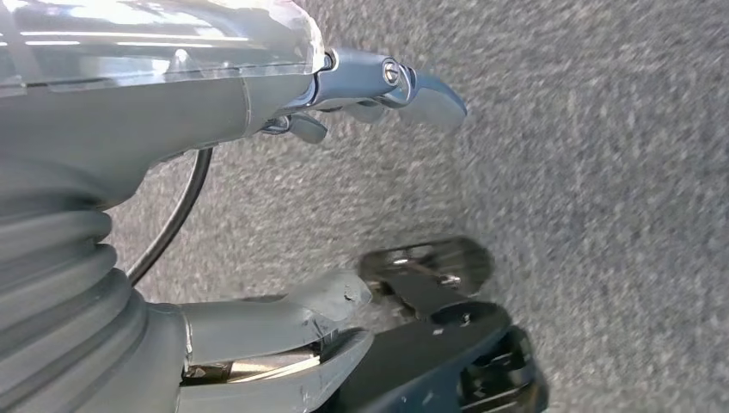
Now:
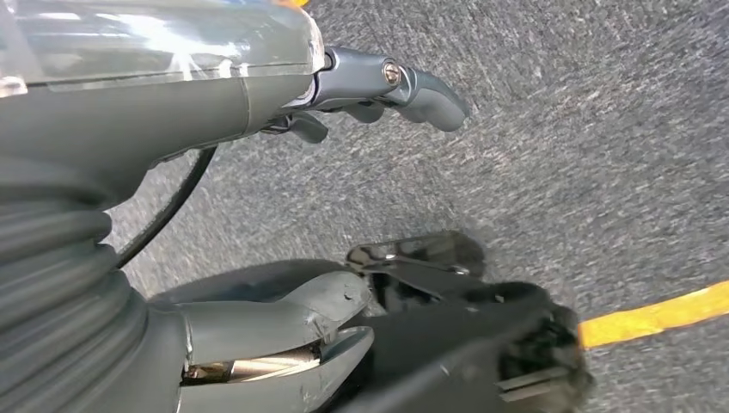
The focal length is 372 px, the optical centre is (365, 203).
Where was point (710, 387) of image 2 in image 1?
out of view
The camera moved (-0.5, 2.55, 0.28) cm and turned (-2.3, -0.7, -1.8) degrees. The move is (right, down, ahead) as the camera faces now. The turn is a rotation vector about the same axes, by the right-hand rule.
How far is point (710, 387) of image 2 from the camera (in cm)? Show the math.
Match in image 1: out of view, so can't triangulate
Depth ≈ 15.0 cm
